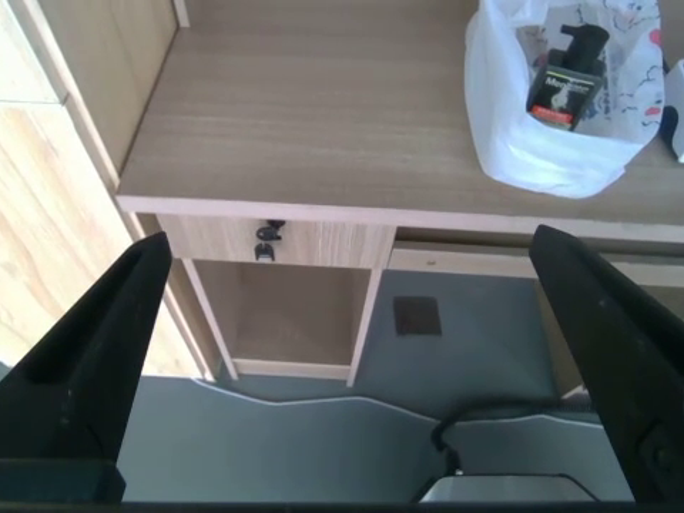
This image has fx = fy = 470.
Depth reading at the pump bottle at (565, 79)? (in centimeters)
Roughly 52.8 cm.

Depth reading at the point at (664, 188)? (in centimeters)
Roughly 57.4 cm.

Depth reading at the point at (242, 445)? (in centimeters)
Roughly 105.4 cm.

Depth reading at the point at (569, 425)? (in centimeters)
Roughly 114.5 cm.

